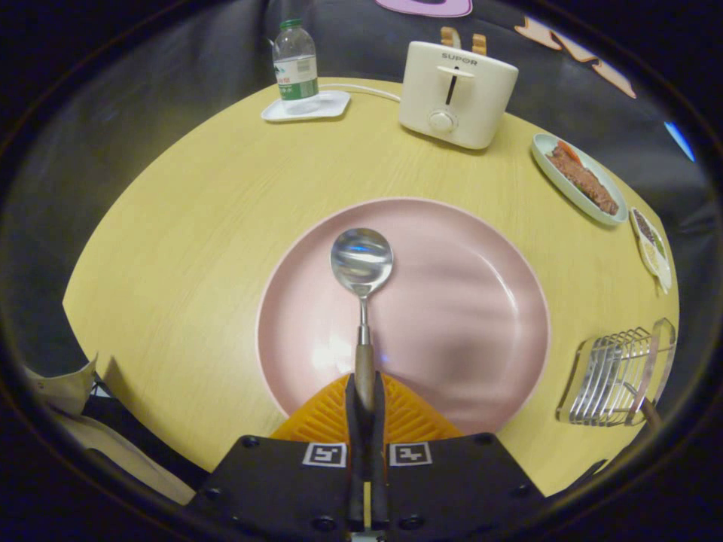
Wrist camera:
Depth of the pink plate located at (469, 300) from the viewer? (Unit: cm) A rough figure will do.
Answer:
That's 17 centimeters.
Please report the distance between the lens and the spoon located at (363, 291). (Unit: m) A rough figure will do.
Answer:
About 0.17 meters.
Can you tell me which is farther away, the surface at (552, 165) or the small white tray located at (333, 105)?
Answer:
The small white tray located at (333, 105), I'd say.
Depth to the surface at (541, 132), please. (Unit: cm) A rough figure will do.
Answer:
Looks like 33 centimeters.
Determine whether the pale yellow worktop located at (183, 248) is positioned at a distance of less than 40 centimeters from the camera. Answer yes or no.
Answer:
Yes.
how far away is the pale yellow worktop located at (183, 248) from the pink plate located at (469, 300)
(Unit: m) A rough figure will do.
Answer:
It's about 0.27 meters.
